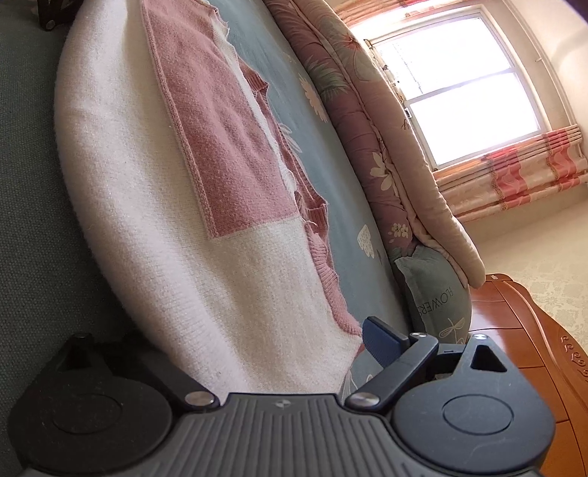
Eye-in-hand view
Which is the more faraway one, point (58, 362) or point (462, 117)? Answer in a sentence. The farther one is point (462, 117).
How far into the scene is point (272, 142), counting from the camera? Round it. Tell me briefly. Somewhere near 10 inches.
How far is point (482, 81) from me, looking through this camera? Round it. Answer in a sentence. Its depth is about 72 inches.
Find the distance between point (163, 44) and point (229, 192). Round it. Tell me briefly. Roughly 5 inches in a straight line.
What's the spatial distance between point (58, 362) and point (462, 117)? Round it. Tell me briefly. Around 107 inches.
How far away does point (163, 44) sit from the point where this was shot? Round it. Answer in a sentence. The depth is 6 inches.
